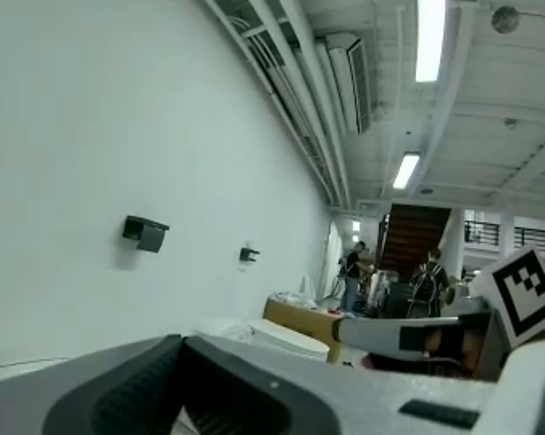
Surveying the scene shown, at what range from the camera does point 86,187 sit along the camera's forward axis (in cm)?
70.2

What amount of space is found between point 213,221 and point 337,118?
1.95m

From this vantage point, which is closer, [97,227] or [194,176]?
[97,227]

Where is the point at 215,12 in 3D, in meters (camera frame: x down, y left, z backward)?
(-1.336, 0.264, -1.291)

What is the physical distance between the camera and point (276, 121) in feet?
7.91

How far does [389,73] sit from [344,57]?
72.7 centimetres

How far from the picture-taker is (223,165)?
5.160ft

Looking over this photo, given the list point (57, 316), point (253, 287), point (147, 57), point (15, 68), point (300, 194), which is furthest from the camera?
point (300, 194)

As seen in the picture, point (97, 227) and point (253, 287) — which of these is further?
point (253, 287)

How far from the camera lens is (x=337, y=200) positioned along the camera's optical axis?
5264mm

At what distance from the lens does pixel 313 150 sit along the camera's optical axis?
349.0 centimetres

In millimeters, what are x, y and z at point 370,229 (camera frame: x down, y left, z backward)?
(297, -2489, -6451)

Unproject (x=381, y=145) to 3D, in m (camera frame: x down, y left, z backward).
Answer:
(-1.029, -1.635, -3.659)

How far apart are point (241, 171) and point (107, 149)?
1.10 meters

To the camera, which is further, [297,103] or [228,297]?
[297,103]

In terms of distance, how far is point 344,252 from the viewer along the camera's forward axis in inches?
259.44

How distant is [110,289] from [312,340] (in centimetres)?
171.2

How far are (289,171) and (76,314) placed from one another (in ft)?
8.37

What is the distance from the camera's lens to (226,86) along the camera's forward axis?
1.55 meters

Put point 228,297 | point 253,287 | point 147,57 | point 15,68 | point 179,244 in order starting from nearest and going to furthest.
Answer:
point 15,68 → point 147,57 → point 179,244 → point 228,297 → point 253,287

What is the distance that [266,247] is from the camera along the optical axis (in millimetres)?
2411

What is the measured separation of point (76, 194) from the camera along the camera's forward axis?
0.67 m

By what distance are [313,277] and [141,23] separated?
4.73 metres
